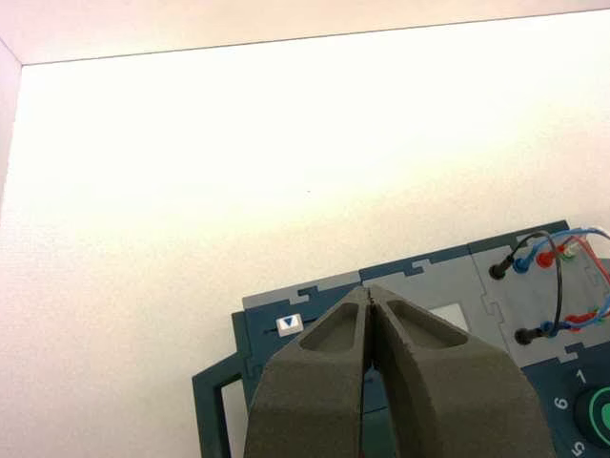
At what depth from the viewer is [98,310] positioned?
17.14 inches

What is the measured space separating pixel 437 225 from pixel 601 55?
1.226 ft

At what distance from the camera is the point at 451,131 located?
0.505 m

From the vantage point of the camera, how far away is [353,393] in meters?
0.072

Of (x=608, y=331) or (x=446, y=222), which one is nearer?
(x=608, y=331)

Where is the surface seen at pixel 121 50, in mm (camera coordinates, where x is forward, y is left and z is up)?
(565, 240, 236)

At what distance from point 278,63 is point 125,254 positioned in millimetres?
311

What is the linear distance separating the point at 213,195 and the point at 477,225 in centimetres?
30.3

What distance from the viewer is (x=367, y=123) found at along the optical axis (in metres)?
0.514

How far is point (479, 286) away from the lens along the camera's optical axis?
13.03 inches

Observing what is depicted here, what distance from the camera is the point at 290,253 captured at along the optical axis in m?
0.451

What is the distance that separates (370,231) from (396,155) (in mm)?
107

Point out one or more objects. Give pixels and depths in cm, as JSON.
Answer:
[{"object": "box", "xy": [510, 297], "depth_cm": 32.6}]

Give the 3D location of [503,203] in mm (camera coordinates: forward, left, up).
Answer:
(463, -232, 30)

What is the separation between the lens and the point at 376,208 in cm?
46.8

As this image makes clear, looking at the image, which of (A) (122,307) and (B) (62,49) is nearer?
(A) (122,307)

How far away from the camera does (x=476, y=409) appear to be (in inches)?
2.65

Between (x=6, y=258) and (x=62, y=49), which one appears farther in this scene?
(x=62, y=49)
